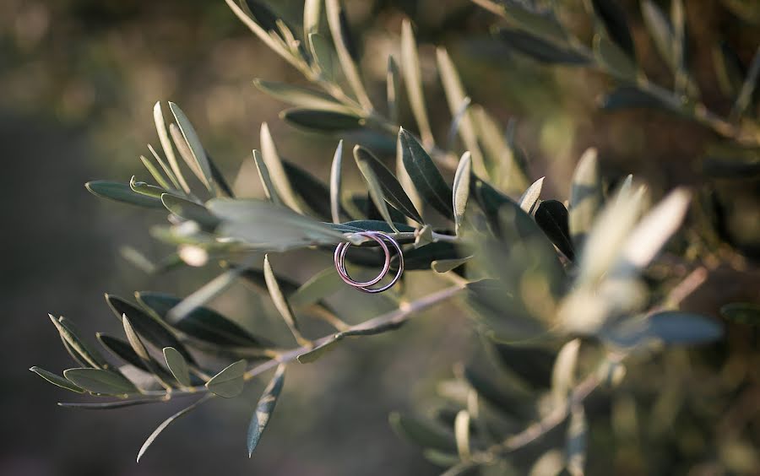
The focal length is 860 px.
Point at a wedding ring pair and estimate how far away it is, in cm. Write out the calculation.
Position in the image: (386, 265)
Edges: (338, 271), (403, 254)
Apparent size = √((403 − 338)² + (271 − 254)²) = 67 px
Actual size ≈ 2.3 cm
Depth = focal length × actual size ÷ apparent size = 860 × 2.3 ÷ 67 = 29.5 cm
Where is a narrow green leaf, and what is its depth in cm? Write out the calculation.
Position in the image: (270, 225)
Edges: (206, 205), (343, 240)
Apparent size = √((343 − 206)² + (240 − 205)²) = 141 px
Actual size ≈ 4.0 cm
Depth = focal length × actual size ÷ apparent size = 860 × 4.0 ÷ 141 = 24.4 cm
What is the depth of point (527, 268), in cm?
24.1
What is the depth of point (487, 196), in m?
0.278
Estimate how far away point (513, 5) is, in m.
0.361
